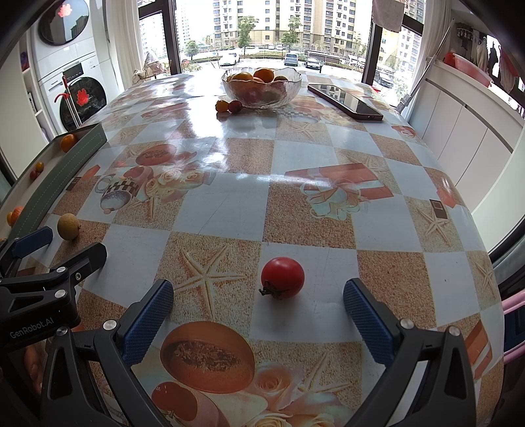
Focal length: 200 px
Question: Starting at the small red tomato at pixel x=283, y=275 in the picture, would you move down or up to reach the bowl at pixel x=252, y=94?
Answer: Up.

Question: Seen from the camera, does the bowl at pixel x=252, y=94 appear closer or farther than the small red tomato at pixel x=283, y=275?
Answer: Farther.

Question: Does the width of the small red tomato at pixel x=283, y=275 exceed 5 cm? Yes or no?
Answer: No.

